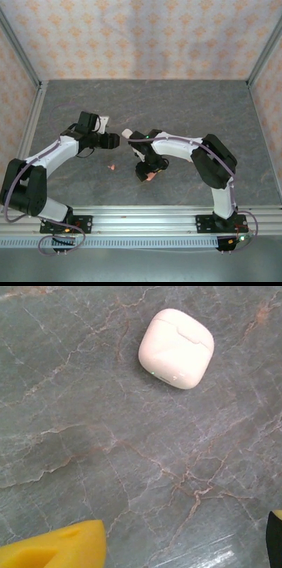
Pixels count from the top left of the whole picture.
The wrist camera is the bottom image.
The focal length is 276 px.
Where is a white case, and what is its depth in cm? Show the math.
Pixel: (176, 347)
Endpoints: (145, 333), (208, 364)
Size in the image = √((208 - 145)² + (364 - 333)²) = 70 px
True size ≈ 4.4 cm
Distance = focal length · true size / size in the image = 276 · 4.4 / 70 = 17.3 cm
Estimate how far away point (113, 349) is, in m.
0.174
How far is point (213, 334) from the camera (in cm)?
20.4
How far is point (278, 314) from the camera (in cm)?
23.0
